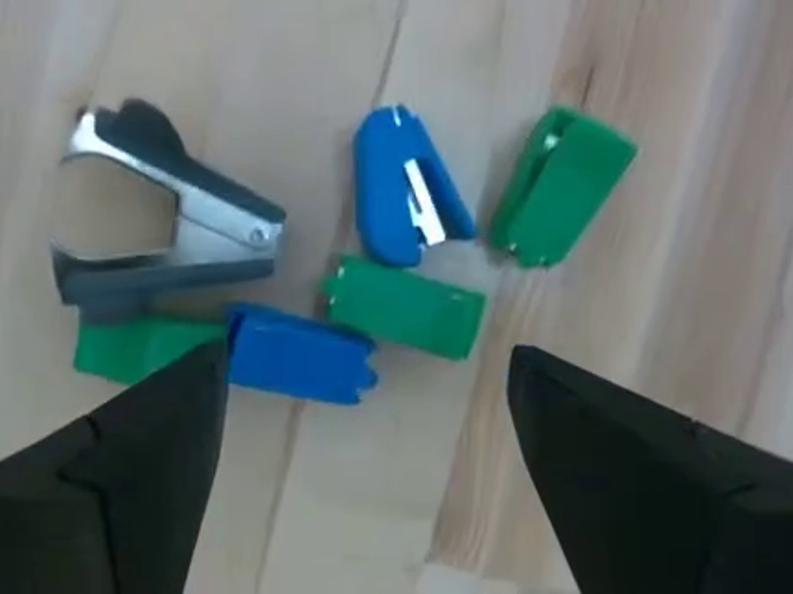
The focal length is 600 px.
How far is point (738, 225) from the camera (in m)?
0.165
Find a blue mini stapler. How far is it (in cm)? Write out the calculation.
Position in the image: (413, 214)
Opposite edges: (364, 122), (426, 247)
Apparent size = sqrt((426 - 364)^2 + (247 - 122)^2) = 140 px
Real size ≈ 3.5 cm
Depth = focal length * real size / apparent size = 600 * 3.5 / 140 = 15.0 cm
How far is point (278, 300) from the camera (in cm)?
16.3
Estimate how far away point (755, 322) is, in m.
0.167
